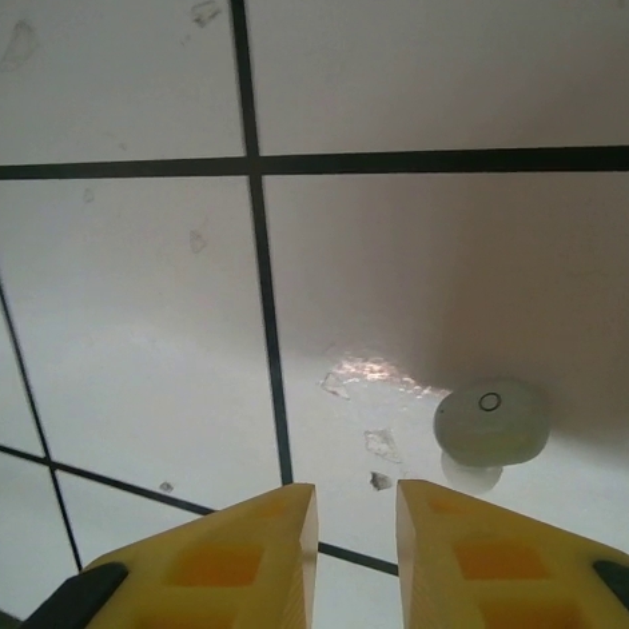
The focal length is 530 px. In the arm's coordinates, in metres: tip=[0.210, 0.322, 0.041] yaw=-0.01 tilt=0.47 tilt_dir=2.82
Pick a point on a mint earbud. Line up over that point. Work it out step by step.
Mint earbud: pixel (493, 418)
Where the gripper would land: (412, 430)
Offset right in the picture ≈ 0.019 m
Offset up in the picture ≈ 0.013 m
Picture right, in the arm's axes = (cos(yaw), sin(yaw)) = (cos(-0.01), sin(-0.01)) = (1.000, -0.010)
Picture up, in the arm's axes = (-sin(yaw), cos(yaw)) = (0.010, 1.000)
Move = offset right * picture right + offset up * picture up = 0.019 * (1.000, -0.010) + 0.013 * (0.010, 1.000) = (0.019, 0.013) m
Target = tip + move = (0.210, 0.322) + (0.019, 0.013) = (0.229, 0.335) m
Length of the move = sqrt(0.019^2 + 0.013^2) = 0.023 m
Lined up already (within 0.02 m)? 0.023 >= 0.02, so no
